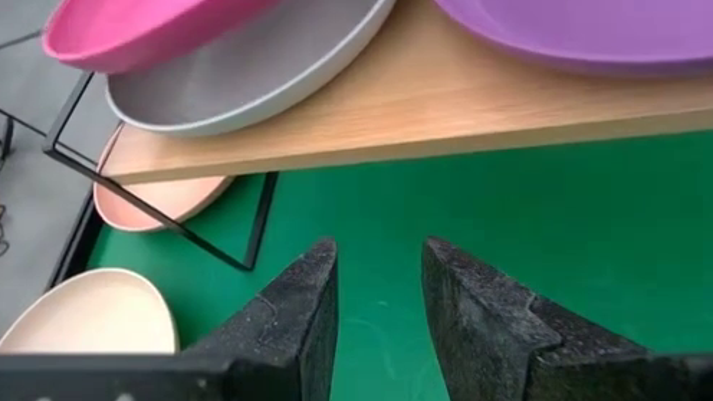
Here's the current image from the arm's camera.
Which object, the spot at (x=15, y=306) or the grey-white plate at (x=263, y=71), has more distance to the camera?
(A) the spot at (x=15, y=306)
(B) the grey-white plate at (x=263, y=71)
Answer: A
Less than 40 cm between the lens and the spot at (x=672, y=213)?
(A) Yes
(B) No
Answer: A
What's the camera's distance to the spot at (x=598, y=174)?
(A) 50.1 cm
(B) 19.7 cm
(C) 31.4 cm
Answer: C
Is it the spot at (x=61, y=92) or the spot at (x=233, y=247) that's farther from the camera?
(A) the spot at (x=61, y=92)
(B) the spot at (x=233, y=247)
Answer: A
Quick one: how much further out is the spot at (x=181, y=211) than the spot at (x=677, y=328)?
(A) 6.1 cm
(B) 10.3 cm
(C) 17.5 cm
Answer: C
